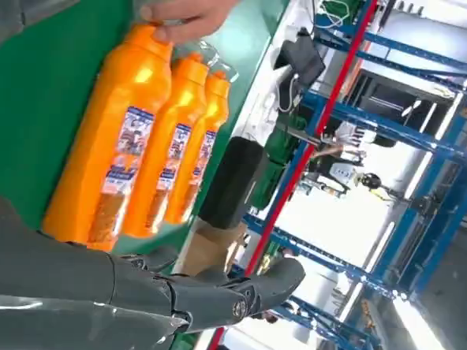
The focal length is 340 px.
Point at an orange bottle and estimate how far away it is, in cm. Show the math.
Position in the image: (132, 88)
Endpoints: (82, 124), (144, 147)
Span in pixels = sqrt((144 - 82)^2 + (147 - 124)^2) = 66 px
True span: about 7.3 cm
Depth = focal length * true span / span in pixels = 340 * 7.3 / 66 = 37.6 cm
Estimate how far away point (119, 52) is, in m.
0.35
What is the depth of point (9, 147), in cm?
31.3
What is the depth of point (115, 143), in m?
0.38
